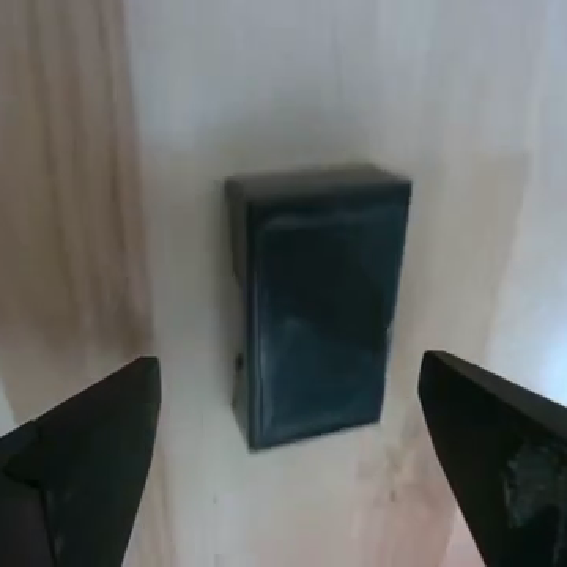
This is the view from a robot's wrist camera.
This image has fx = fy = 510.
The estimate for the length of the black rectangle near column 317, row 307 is 0.062 metres.
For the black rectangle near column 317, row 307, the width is 0.034 metres.
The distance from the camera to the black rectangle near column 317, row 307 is 0.107 metres.
